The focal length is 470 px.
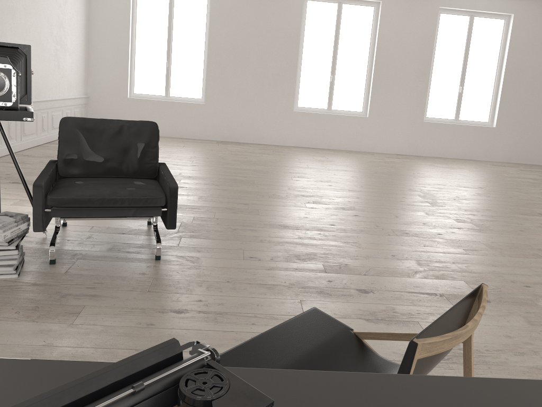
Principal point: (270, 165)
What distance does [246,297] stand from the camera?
3.02 meters

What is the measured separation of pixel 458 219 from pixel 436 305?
102 inches

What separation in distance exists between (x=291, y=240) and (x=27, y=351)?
7.89 feet

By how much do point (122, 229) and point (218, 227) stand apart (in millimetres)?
867

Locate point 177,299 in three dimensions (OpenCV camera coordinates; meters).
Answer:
(-0.59, 0.83, 2.92)

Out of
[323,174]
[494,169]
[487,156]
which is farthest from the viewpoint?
[487,156]

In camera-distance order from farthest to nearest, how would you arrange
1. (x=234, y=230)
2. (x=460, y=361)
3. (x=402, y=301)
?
(x=234, y=230), (x=402, y=301), (x=460, y=361)

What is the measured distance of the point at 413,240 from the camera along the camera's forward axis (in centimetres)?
454

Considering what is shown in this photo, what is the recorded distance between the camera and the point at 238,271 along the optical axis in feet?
11.3

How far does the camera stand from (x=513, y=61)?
11022mm

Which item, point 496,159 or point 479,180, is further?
point 496,159

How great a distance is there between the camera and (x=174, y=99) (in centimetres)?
1086

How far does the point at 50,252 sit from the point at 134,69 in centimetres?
809

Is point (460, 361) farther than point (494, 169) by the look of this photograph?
No

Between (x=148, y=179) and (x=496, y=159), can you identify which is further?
(x=496, y=159)

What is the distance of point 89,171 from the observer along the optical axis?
3863 millimetres

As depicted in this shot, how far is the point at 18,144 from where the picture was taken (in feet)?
24.2

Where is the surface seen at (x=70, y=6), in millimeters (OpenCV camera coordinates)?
(-3933, -3117, 9161)

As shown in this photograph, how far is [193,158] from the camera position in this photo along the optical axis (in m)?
8.14

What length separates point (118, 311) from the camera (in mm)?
2706

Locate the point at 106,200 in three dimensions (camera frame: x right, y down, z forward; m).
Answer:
(-1.15, 0.24, 3.27)

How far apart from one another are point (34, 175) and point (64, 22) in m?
4.28

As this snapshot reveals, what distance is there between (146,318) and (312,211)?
2.90 meters
